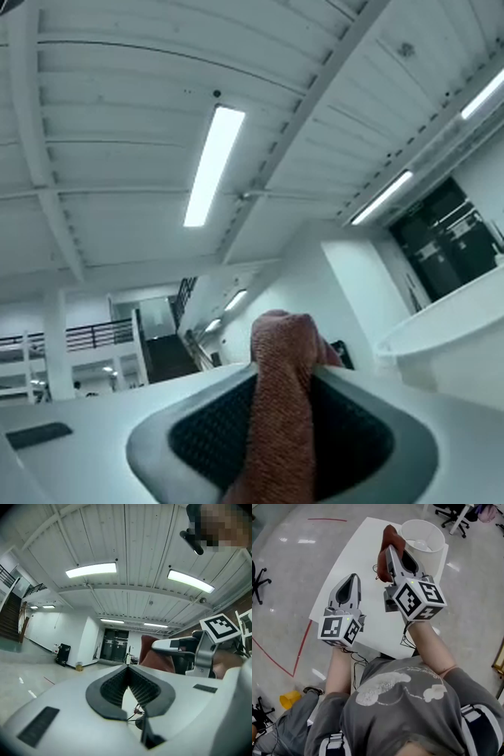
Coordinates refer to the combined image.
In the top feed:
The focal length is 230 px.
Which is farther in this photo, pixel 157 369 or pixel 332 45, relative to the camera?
pixel 157 369

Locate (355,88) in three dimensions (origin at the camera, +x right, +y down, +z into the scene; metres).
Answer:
(0.945, -1.591, 1.762)

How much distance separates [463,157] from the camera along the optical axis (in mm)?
2914

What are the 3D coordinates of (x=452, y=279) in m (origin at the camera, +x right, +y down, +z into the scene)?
(4.144, 0.584, 3.609)

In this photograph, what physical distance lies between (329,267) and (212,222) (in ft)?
6.09

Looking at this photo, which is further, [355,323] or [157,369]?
[157,369]

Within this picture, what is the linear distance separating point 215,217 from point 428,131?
3218mm

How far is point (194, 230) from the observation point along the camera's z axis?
301.1 cm

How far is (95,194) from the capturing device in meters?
1.97

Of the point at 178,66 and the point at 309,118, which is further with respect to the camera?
the point at 309,118

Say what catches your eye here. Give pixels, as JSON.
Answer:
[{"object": "cloth", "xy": [273, 477]}]

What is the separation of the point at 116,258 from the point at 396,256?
5.28 metres

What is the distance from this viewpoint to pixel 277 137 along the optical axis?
2085mm

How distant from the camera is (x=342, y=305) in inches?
123.02

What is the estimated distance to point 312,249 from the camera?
3588 millimetres

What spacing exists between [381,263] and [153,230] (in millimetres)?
3871

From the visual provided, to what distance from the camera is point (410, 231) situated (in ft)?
14.20

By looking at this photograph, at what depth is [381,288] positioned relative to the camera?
346.2cm
